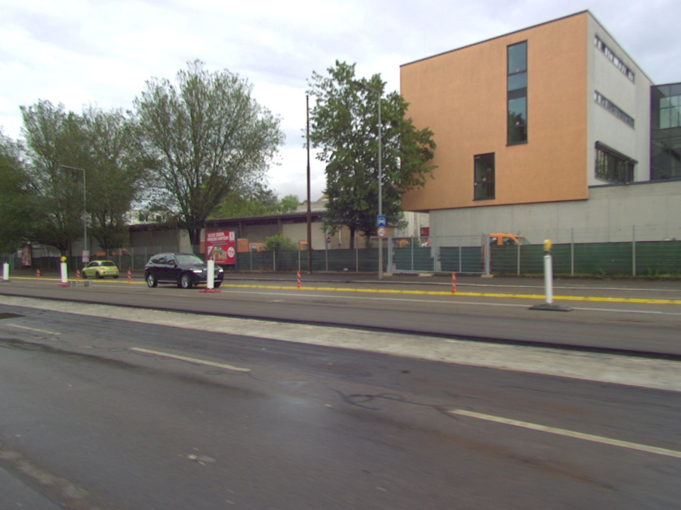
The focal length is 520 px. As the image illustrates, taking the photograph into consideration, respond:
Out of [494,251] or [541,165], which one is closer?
[494,251]

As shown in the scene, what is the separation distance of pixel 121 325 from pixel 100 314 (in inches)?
135

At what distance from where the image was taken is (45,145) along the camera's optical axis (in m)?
56.3

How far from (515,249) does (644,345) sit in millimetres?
19438

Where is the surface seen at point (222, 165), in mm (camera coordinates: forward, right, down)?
(39854, -9225, -6783)

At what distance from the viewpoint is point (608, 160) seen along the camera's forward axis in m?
32.9

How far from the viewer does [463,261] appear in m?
28.2

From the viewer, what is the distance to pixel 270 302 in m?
16.1

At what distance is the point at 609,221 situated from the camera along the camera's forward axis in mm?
28557

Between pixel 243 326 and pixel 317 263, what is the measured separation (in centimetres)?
2299

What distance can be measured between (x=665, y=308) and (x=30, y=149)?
66.1 metres

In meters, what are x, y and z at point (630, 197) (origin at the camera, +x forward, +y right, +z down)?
(27.89, 15.15, -2.93)

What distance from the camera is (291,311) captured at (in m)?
13.2

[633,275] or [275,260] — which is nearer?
[633,275]

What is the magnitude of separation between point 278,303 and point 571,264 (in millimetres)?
15741

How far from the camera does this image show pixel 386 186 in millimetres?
31412

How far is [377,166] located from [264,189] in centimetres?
1486

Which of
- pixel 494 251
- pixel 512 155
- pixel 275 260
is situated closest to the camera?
pixel 494 251

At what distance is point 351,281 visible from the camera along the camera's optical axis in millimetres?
30737

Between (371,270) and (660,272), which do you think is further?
(371,270)

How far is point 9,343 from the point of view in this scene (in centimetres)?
968

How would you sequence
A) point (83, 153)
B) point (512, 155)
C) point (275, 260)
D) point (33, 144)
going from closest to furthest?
point (512, 155) < point (275, 260) < point (83, 153) < point (33, 144)

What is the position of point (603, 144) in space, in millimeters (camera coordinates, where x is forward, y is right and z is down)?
(31567, 15545, -6419)
